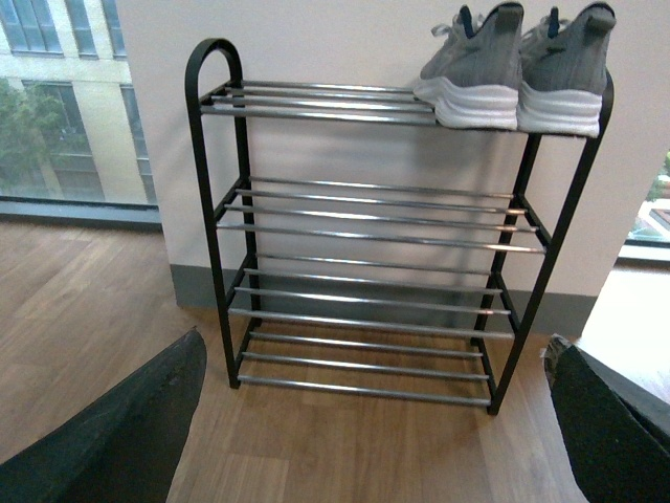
From the lens, the spot at x=499, y=44 is about 40.7 centimeters away.
From the lens, the spot at x=218, y=388 is about 75.4 centimeters away.
From the lens, the spot at x=39, y=297 is about 101.4 centimeters away.
From the lens, the spot at x=536, y=467 is about 63.5 centimeters away.
From the lens, the spot at x=23, y=407 is about 73.1 centimeters away.
From the lens, the spot at x=148, y=383 is about 7.8 centimeters away.
A straight line from the spot at x=23, y=407 to the spot at x=39, y=297 would be 37.2 centimeters long.
The distance separating the spot at x=34, y=231 and the spot at x=148, y=383 is roughly 149.1 centimeters.
